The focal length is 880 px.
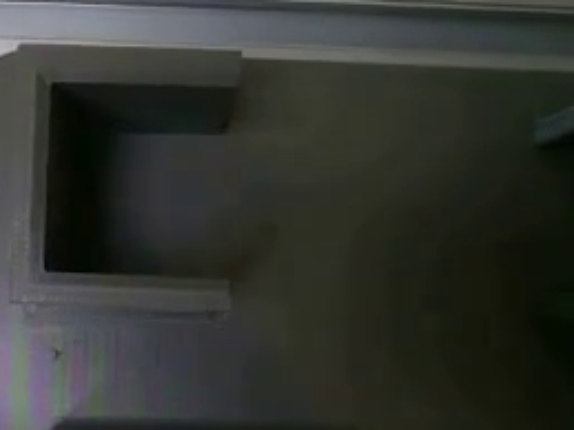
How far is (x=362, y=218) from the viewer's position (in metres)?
0.171

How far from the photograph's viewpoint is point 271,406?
165 mm

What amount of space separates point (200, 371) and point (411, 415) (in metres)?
0.041

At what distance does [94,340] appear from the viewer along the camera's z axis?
0.527ft

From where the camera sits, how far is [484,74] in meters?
0.178

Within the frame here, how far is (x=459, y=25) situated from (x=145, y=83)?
78 mm

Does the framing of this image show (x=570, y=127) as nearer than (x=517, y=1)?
Yes

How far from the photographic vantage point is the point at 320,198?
0.170 m

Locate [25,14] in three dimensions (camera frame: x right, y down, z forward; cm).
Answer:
(-5.1, -4.0, 17.2)

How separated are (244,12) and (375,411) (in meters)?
0.082

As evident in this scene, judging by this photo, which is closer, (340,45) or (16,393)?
(16,393)

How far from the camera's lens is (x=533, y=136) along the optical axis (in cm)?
17.8

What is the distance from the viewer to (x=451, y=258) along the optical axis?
0.173 meters

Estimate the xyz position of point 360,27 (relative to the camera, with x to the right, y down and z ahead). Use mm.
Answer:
(14, -36, 182)

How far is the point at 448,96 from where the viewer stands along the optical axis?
176 mm

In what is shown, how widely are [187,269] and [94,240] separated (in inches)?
0.72

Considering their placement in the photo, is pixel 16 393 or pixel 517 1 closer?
pixel 16 393

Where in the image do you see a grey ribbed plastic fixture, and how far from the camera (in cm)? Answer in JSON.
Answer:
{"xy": [426, 335], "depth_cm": 17.1}
